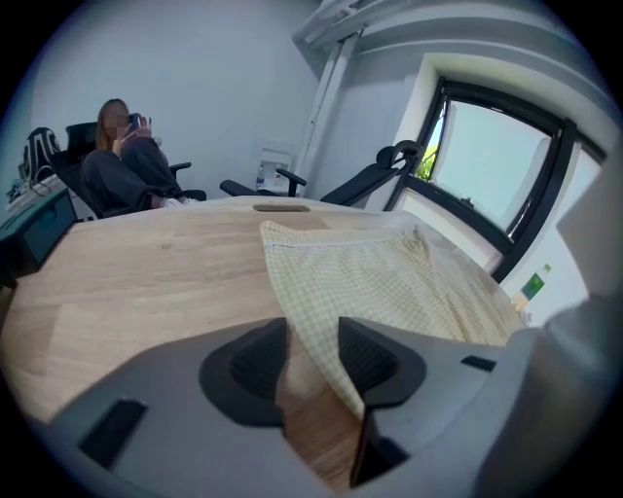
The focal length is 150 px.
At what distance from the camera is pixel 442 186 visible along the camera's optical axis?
951 millimetres

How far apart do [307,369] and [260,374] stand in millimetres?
38

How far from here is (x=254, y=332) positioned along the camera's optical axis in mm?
74

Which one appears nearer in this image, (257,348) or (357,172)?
(257,348)

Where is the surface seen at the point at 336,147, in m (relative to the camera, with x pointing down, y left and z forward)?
(-0.910, -0.220, 1.173)

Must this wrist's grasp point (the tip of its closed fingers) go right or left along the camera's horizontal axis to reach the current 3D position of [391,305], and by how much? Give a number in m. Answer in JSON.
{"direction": "right", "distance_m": 0.084}

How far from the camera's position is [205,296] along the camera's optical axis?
107 mm

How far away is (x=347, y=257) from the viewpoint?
20.2cm

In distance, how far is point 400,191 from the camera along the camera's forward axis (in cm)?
99.9

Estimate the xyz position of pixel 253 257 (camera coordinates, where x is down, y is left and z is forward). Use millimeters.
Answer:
(12, 66, 160)

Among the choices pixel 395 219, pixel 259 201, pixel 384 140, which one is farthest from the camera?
pixel 384 140

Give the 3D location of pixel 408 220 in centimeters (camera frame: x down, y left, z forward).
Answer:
(-10.4, -37.3, 50.4)

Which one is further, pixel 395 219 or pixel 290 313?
pixel 395 219

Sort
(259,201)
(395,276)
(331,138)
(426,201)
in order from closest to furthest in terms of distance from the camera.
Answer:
(395,276)
(259,201)
(426,201)
(331,138)

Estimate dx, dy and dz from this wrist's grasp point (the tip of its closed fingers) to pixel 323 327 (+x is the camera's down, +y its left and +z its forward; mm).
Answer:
(18, -2, 11)

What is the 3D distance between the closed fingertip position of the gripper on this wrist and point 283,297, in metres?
0.040

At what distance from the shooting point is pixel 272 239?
18.9cm

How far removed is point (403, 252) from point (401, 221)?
254 mm

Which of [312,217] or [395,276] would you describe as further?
[312,217]

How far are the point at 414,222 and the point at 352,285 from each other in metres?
0.524

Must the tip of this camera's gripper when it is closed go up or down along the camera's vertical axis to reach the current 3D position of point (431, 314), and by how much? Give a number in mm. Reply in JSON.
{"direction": "down", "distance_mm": 34}

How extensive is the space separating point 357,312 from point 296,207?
9.30 inches

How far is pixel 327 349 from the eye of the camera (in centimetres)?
11.0

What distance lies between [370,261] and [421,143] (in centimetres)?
119.4

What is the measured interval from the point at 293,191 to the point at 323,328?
1073 mm

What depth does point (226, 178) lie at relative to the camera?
1.293 m

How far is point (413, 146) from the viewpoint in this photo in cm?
43.6
